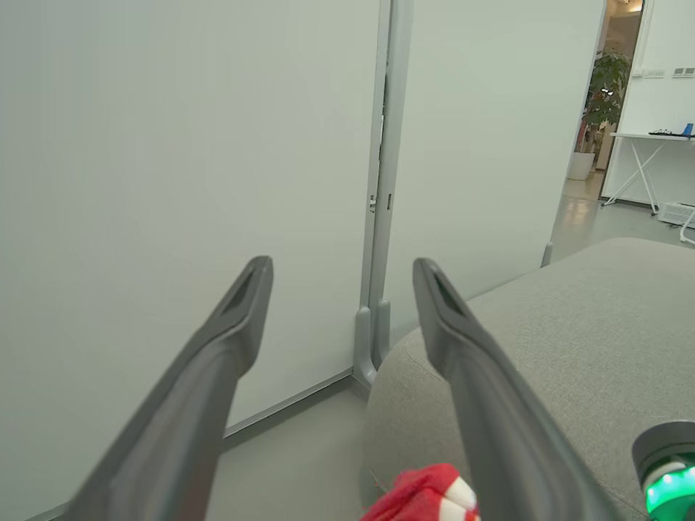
[request] Compute the depth of point x=565, y=126 in camera coordinates.
[reply] Close to 119.5 cm.
[request] How much distance separates the camera from point x=314, y=287?
[reply] Depth: 71.9 cm.
[request] For this image, is the camera closer to point x=643, y=334 or not, when compared with point x=656, y=63?
[reply] yes
[request] When you look at this photo, can you tell me which of the two, point x=502, y=160 or point x=104, y=346, is positioned farther away from the camera that took it?
[reply] Point x=502, y=160, I'd say.
